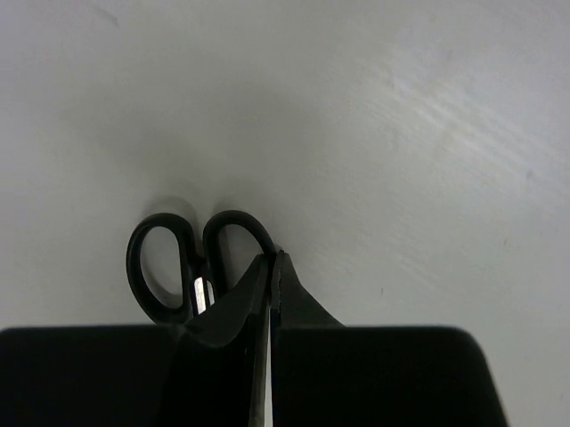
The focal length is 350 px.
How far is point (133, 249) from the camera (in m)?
0.147
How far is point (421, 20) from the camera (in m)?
0.123
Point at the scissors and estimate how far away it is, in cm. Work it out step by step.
Pixel: (202, 271)
Endpoints: (133, 293), (248, 213)
Apparent size = sqrt((248 - 133)^2 + (293 - 213)^2) = 140 px
Physical size ≈ 6.2 cm
Distance from the camera = focal length * physical size / apparent size = 350 * 6.2 / 140 = 15.5 cm
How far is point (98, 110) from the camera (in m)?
0.140
